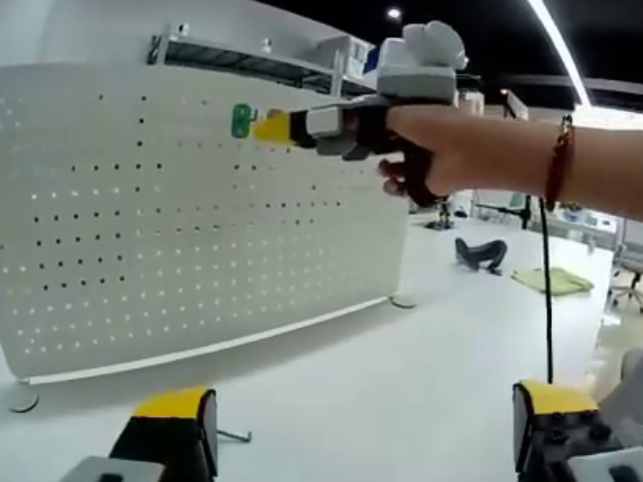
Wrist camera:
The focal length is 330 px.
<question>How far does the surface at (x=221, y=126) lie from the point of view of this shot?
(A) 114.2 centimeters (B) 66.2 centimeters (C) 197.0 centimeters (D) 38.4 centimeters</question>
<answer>(D) 38.4 centimeters</answer>
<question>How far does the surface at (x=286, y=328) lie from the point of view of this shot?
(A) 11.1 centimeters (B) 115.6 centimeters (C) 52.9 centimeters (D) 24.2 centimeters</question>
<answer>(C) 52.9 centimeters</answer>
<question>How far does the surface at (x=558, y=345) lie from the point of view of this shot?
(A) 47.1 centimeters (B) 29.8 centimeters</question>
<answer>(A) 47.1 centimeters</answer>
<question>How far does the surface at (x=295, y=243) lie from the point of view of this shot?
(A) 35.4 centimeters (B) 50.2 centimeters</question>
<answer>(B) 50.2 centimeters</answer>
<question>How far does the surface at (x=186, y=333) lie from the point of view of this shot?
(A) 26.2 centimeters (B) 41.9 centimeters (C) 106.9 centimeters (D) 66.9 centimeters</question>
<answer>(B) 41.9 centimeters</answer>
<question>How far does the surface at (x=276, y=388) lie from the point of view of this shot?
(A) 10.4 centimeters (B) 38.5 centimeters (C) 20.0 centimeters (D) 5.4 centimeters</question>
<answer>(B) 38.5 centimeters</answer>
